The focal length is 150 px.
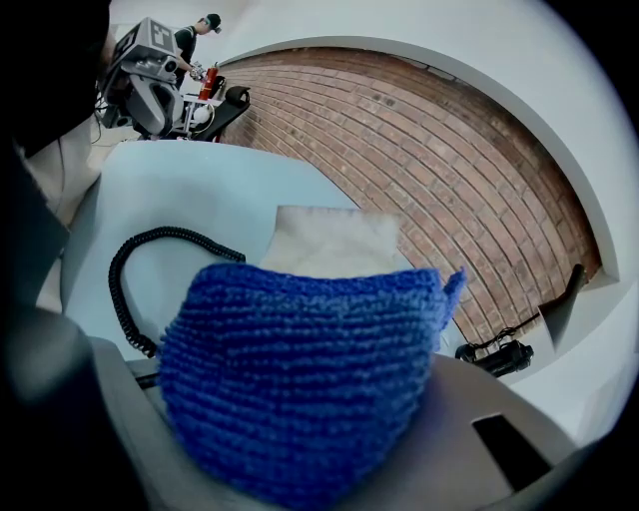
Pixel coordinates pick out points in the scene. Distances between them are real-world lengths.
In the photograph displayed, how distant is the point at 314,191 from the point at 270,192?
0.608 ft

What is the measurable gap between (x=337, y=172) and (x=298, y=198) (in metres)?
0.381

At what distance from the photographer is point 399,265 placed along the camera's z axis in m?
0.466

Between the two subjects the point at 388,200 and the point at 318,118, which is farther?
the point at 318,118

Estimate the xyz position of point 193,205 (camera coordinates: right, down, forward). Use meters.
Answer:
(-0.212, -0.081, 0.202)

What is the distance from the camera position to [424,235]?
48.9 cm

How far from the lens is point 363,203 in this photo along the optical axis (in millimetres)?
615

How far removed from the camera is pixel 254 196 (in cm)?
30.0

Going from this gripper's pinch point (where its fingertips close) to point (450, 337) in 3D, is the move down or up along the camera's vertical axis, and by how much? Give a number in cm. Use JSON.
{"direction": "down", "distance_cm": 22.2}

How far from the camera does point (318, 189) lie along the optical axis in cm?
52.2

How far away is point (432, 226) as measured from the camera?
0.464 m

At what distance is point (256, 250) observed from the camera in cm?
21.7

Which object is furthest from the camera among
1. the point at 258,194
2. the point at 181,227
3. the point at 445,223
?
the point at 445,223

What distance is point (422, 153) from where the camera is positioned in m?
0.423

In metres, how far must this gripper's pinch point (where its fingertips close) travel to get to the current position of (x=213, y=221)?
0.217

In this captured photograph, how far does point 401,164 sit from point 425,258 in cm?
37.0

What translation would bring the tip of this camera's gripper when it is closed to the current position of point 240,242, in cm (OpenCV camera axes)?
(-11.3, -7.0, 10.4)

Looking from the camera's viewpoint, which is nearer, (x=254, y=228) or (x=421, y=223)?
(x=254, y=228)

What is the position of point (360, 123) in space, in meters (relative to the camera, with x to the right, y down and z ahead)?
(0.178, -0.572, 0.529)

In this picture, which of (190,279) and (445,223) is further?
(445,223)

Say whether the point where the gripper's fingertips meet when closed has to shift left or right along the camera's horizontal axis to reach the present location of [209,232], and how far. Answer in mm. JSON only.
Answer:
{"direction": "left", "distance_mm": 155}

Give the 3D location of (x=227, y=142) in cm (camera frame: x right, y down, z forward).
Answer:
(-115.1, -137.8, 143.9)

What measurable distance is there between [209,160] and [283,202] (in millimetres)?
235

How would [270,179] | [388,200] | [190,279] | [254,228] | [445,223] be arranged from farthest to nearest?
[388,200] > [445,223] > [270,179] > [254,228] > [190,279]

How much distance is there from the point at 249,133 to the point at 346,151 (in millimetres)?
1113

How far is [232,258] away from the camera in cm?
17.1

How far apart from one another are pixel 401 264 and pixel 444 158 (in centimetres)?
41.1
